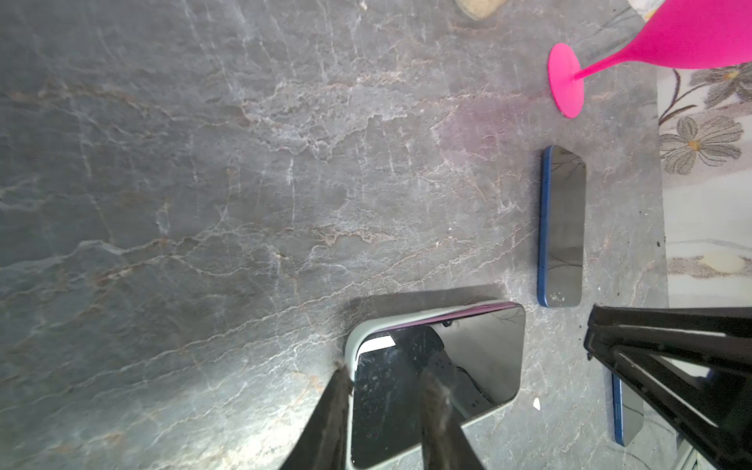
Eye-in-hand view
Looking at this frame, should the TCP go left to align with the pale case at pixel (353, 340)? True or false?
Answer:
true
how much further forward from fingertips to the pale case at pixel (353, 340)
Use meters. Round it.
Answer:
about 0.04 m
